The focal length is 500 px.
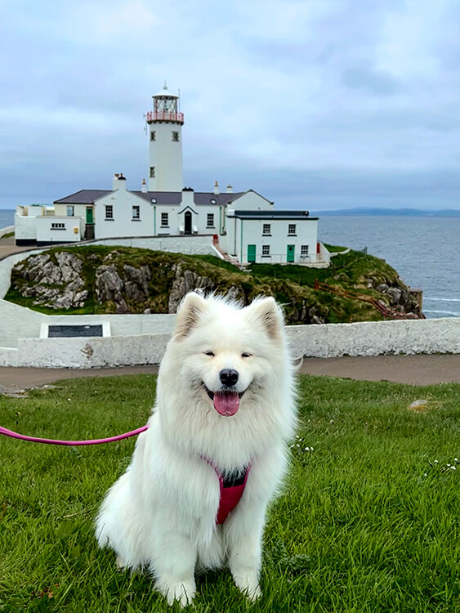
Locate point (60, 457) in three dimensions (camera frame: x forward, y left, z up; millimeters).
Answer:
(5051, 1697, -1513)

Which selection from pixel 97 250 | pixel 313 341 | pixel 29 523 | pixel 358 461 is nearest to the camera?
pixel 29 523

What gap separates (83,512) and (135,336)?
17.5 metres

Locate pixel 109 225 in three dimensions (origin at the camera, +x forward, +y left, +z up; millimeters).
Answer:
(45688, 10902, 7380)

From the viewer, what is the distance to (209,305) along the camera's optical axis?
8.91ft

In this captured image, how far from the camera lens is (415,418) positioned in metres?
8.16

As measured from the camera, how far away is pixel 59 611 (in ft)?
8.46

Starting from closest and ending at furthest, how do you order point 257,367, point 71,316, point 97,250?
1. point 257,367
2. point 71,316
3. point 97,250

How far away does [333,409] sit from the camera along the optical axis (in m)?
9.47

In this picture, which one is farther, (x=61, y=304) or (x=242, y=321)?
(x=61, y=304)

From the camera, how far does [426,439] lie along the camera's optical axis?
6570 mm

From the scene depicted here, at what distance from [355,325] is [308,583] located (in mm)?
19116

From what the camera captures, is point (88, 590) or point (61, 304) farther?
point (61, 304)

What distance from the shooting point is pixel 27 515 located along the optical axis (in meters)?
3.62

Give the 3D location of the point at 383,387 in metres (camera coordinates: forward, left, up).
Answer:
(14.17, -4.33, -2.27)

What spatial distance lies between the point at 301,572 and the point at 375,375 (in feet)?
53.3

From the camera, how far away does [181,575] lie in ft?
9.21

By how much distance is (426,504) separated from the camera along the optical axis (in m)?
3.84

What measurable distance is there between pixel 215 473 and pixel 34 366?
1980cm

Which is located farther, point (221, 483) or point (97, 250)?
point (97, 250)

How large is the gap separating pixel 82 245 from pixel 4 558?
127ft

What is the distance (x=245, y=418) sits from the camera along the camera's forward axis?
2.67 metres

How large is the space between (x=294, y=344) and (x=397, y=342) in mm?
4436
